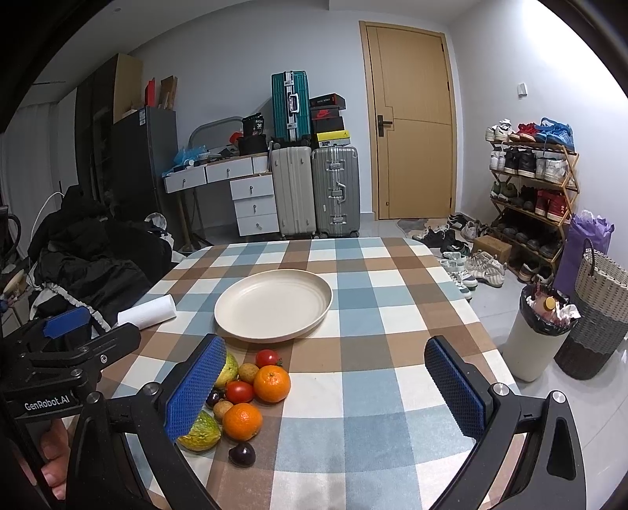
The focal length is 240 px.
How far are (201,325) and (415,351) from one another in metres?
0.335

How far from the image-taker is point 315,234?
1.909 meters

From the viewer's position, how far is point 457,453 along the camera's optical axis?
0.514ft

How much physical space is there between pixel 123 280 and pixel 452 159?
270.6 cm

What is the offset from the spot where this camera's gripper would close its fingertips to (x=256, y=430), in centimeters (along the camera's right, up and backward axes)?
(-6.7, -11.2, -5.6)

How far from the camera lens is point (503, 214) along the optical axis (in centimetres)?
137.8

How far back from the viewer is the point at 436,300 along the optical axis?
1.263 ft

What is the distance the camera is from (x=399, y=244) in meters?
0.616

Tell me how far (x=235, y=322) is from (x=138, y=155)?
2.146m

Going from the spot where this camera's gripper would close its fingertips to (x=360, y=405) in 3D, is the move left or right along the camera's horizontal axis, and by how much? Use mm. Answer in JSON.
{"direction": "right", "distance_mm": 36}

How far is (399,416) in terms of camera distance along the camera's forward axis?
210 mm

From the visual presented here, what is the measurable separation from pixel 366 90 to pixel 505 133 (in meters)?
1.316

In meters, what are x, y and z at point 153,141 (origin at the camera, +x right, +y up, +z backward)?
(-1.494, 1.140, -1.457)

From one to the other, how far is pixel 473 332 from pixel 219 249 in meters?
0.678

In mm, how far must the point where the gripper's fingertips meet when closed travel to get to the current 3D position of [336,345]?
197

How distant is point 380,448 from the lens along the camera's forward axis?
0.180 m

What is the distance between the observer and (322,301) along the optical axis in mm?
397

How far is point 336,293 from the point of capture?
430mm

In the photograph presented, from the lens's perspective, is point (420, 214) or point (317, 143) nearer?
point (317, 143)

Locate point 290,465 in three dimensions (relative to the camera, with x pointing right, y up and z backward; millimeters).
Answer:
(-33, -179, -169)

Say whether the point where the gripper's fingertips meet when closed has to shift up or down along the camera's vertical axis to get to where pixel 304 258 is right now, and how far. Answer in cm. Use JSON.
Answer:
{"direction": "up", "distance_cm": 7.0}

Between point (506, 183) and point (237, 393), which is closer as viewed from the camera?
point (237, 393)

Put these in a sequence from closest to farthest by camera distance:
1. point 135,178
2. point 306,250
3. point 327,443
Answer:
point 327,443
point 306,250
point 135,178

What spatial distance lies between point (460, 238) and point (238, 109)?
2307 millimetres

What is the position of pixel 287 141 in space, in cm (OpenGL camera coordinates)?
(-28.9, 98.7, -160.7)

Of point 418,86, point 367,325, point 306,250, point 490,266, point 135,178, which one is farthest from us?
point 418,86

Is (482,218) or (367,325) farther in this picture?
(482,218)
